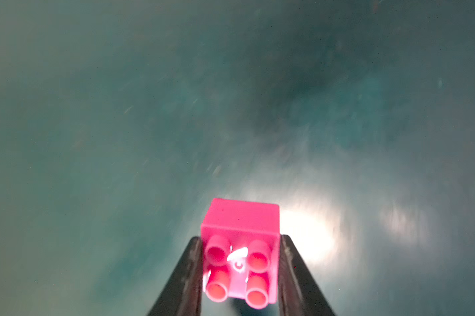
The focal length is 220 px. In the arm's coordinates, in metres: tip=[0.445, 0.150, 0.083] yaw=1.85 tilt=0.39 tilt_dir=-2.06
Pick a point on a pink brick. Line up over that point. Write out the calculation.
Pink brick: pixel (237, 222)
Where the gripper would land: (232, 252)
Offset right in the picture ≈ 0.003 m
Offset up in the picture ≈ 0.016 m
Picture right, in the arm's axes = (cos(yaw), sin(yaw)) = (cos(1.85), sin(1.85)) = (-0.276, 0.961)
Picture up, in the arm's axes = (-sin(yaw), cos(yaw)) = (-0.961, -0.276)
Move = offset right × picture right + offset up × picture up = 0.003 × (-0.276, 0.961) + 0.016 × (-0.961, -0.276) = (-0.016, -0.002) m
New position = tip + move = (0.445, 0.150) + (-0.016, -0.002) = (0.429, 0.148) m
Length of the move = √((-0.016)² + (-0.002)²) = 0.016 m
Already lined up (within 0.02 m)? 0.016 < 0.02, so yes
